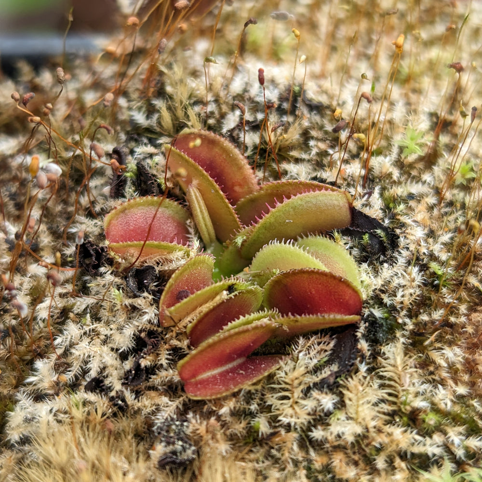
the venus flytrap plant real width	4.8 cm
